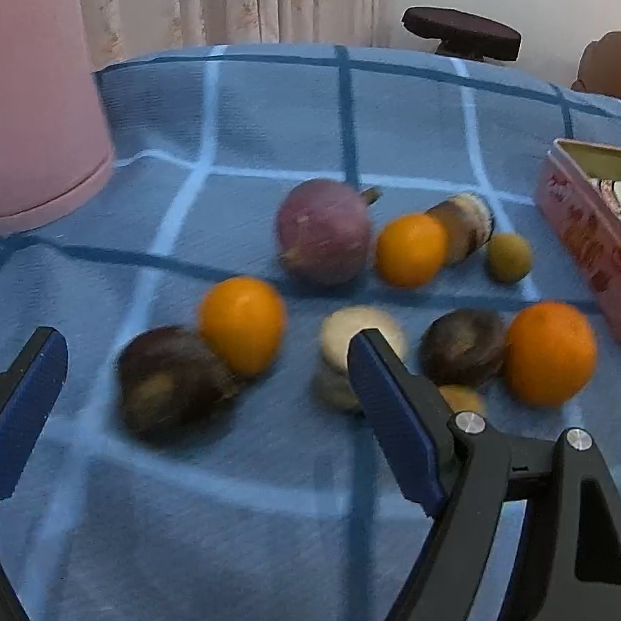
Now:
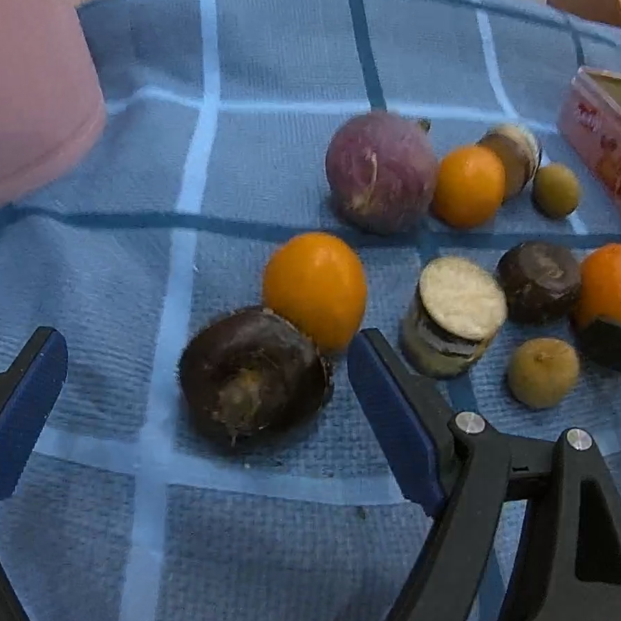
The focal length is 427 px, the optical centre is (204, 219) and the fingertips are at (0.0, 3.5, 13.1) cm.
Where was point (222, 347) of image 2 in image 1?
[142, 355]
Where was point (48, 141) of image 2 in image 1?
[60, 185]
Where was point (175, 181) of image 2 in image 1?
[154, 228]
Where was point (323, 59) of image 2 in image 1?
[308, 130]
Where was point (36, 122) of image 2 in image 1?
[52, 168]
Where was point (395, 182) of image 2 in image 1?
[324, 240]
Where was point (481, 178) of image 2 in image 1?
[423, 244]
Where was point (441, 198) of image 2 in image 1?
[382, 259]
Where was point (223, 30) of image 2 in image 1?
[221, 100]
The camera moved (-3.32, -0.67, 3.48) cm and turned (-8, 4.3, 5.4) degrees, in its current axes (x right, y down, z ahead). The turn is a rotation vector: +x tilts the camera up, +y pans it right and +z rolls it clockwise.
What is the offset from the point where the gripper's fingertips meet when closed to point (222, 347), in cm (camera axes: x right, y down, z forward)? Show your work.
Match in image 1: (142, 355)
Lens distortion: small
With the camera's turn undone = (142, 355) rotated by (8, -4.3, -5.4) degrees = (122, 300)
Disparity in x = 122 - 222 = -100 px
Pixels from centre = 122 - 204 = -82 px
Depth = (focal length * move right - pixels from centre * move ahead) / disparity = (427 * (-3.32) - (-82) * 3.48) / (-100) = (-1417.64 - (-285.36)) / (-100) = -1132.28 / (-100) = 11.3 cm
Right of the camera = (x - centre x) * depth / focal length = (222 - 204) * 11.3 / 427 = 0.5 cm
Down from the camera = (y - centre y) * depth / focal length = (347 - 219) * 11.3 / 427 = 3.4 cm
From the fingertips = (right, down, depth) - fingertips = (0.5, 3.4, 11.3) - (0.0, 3.5, 13.1) = (0.5, -0.1, -1.8) cm
Would closing now pinch that exact spot? yes
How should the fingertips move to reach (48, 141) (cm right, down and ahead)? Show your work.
Match in image 1: (60, 185)
Lens distortion: small
With the camera's turn undone = (60, 185) rotated by (8, -4.3, -5.4) degrees = (14, 138)
Disparity in x = 14 - 48 = -34 px
Pixels from centre = 14 - 204 = -190 px
Depth = (focal length * move right - pixels from centre * move ahead) / disparity = (427 * (-3.32) - (-190) * 3.48) / (-34) = (-1417.64 - (-661.2)) / (-34) = -756.44 / (-34) = 22.2 cm
Right of the camera: about -8.7 cm
Down from the camera: about -4.3 cm
From the fingertips = (right, down, depth) - fingertips = (-8.7, -4.3, 22.2) - (0.0, 3.5, 13.1) = (-8.7, -7.8, 9.1) cm
Would closing now pinch that exact spot? no
